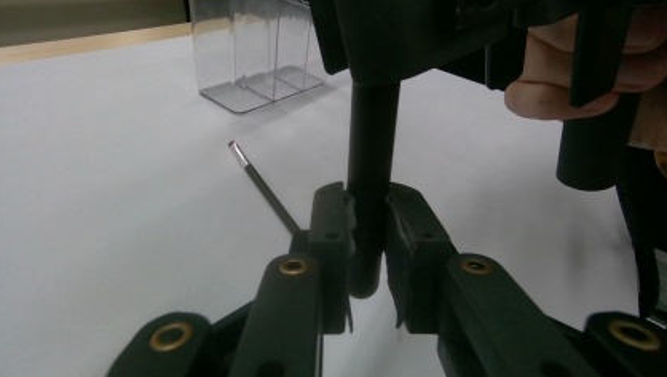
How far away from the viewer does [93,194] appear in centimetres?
20.3

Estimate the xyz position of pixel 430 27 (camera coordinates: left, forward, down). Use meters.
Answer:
(-0.020, 0.071, -0.033)

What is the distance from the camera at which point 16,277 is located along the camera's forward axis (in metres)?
0.157

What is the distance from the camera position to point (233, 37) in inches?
10.32

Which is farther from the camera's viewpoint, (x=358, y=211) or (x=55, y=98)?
(x=55, y=98)

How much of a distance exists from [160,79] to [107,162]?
13.1 cm

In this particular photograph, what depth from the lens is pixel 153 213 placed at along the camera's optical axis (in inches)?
7.85

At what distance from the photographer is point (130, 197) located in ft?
0.674

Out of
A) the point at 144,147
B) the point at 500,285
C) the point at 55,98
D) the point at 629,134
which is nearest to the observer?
the point at 500,285

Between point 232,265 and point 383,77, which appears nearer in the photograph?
point 383,77

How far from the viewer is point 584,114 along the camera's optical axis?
0.136m

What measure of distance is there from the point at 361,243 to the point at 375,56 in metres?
0.046

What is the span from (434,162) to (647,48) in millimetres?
181

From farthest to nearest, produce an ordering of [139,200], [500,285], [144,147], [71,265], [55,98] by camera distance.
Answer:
[55,98] → [144,147] → [139,200] → [71,265] → [500,285]

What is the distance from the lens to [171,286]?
6.53 inches

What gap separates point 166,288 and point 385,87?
0.145 meters

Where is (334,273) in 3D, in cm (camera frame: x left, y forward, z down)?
(0.0, 7.2, 1.8)

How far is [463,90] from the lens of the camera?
1.402 feet

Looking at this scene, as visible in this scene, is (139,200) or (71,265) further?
(139,200)

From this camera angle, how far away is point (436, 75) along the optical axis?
45.2 centimetres

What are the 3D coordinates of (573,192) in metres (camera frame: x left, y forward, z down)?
(-0.205, 0.294, 0.003)

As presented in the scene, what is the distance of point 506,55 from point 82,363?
19.9 cm

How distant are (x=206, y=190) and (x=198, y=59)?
138mm
